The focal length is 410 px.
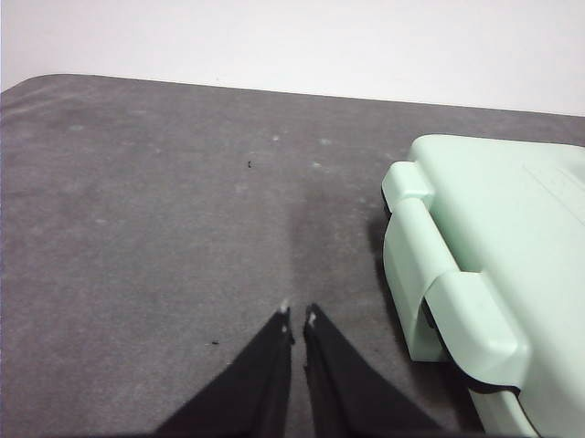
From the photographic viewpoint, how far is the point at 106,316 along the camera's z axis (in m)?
0.26

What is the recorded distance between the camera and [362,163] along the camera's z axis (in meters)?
0.48

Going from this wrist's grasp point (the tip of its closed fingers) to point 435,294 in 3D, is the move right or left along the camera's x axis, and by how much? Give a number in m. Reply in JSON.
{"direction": "right", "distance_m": 0.067}

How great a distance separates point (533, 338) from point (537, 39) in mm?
657

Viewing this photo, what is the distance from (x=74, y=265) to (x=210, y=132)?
10.44 inches

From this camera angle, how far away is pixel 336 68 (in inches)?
26.48

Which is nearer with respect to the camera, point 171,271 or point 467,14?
point 171,271

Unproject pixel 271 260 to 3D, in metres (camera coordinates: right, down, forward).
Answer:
(-0.021, 0.032, 0.323)

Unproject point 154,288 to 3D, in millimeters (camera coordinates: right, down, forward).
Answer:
(-99, 48, 285)

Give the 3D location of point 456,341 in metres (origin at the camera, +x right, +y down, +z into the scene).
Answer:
(0.069, 0.054, 0.184)

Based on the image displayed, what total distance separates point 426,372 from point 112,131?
0.43m

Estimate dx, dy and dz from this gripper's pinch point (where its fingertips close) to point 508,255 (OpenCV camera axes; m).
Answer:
(0.103, -0.011, 0.084)

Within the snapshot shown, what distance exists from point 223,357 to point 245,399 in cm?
18.0

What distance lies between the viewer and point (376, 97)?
70.2cm

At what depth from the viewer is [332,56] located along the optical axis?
0.66 meters

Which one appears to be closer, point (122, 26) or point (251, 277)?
point (251, 277)

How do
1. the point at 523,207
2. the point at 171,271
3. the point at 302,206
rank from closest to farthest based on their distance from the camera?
the point at 523,207 < the point at 171,271 < the point at 302,206

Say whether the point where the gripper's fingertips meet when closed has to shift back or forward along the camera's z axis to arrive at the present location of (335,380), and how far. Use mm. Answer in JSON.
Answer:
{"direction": "back", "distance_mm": 43}

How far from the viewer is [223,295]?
0.29 m

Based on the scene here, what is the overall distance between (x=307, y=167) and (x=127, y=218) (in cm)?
20.0

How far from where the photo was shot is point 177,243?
1.077ft

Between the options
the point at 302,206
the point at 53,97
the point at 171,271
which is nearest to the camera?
the point at 171,271

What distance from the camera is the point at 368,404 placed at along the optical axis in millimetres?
73

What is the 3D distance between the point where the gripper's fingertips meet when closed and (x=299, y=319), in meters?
0.16

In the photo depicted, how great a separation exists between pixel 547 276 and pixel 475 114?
553 millimetres

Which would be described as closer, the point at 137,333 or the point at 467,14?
the point at 137,333

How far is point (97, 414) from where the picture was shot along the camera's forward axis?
0.686 ft
